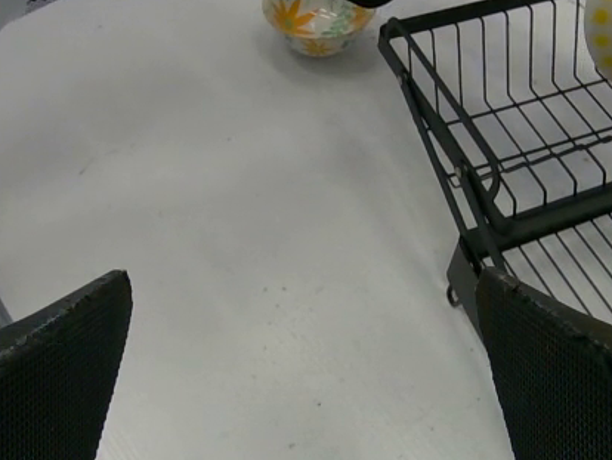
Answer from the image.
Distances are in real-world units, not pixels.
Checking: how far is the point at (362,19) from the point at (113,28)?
29.0 cm
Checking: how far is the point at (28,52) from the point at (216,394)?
45.1 cm
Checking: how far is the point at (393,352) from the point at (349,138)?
21.6 cm
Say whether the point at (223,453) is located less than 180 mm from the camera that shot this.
no
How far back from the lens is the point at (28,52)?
63.9 cm
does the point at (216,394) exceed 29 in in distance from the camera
no
